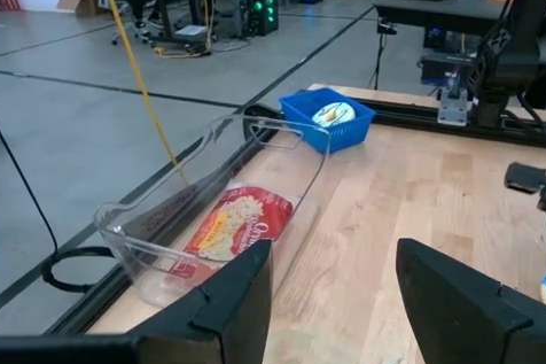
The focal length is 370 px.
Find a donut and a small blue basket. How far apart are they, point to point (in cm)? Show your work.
Donut: pixel (335, 114), depth ≈ 62.9 cm
Small blue basket: pixel (302, 103), depth ≈ 70.1 cm
Offset in the image plane ≈ 6.5 cm
Depth offset = 70.1 - 62.9 = 7.2 cm
Distance = √(offset in the image plane² + depth offset²) = √(6.5² + 7.2²) = 9.7 cm
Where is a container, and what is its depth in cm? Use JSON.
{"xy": [248, 153], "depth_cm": 61.5}
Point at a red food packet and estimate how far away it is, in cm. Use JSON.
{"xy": [248, 216], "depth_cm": 45.4}
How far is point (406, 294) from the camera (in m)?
0.098
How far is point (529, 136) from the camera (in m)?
0.626
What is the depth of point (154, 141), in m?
2.440
